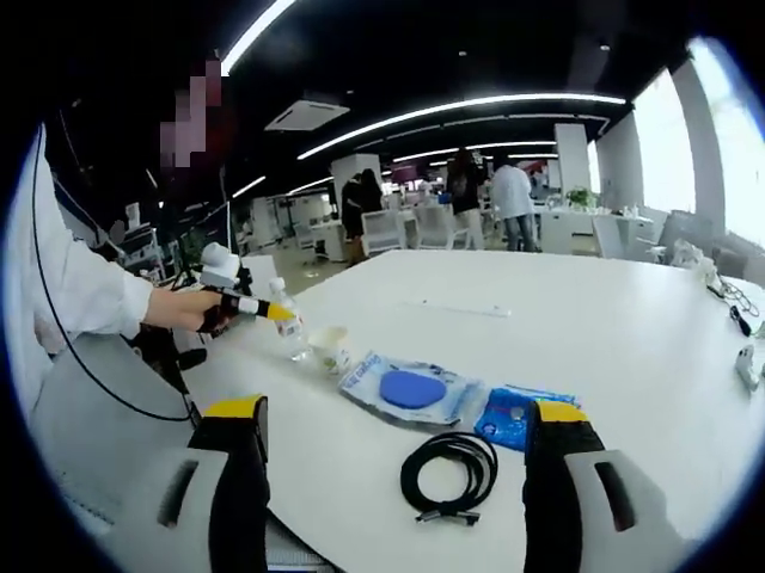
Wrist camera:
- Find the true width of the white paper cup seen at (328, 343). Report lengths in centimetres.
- Around 6 cm
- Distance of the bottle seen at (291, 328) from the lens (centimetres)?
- Around 47 cm
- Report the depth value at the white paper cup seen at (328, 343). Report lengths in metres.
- Around 0.41 m
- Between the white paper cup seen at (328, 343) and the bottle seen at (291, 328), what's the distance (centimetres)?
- Around 12 cm
